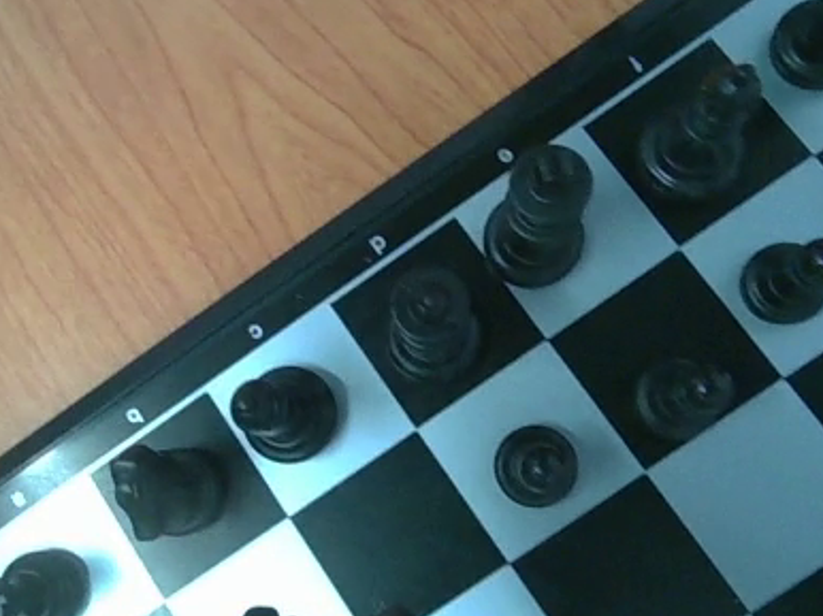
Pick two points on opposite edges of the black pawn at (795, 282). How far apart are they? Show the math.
True size ≈ 1.5 cm
Endpoints: (795, 244), (795, 322)
Apparent size = 322 - 244 = 78 px
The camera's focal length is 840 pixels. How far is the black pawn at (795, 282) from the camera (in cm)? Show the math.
Depth = focal length × true size / apparent size = 840 × 1.5 / 78 = 16.2 cm
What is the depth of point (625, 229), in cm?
16.6
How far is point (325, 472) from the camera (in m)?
0.170
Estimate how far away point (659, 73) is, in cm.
16.9
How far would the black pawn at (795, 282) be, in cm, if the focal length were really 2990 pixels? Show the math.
Depth = focal length × true size / apparent size = 2990 × 1.5 / 78 = 57.5 cm
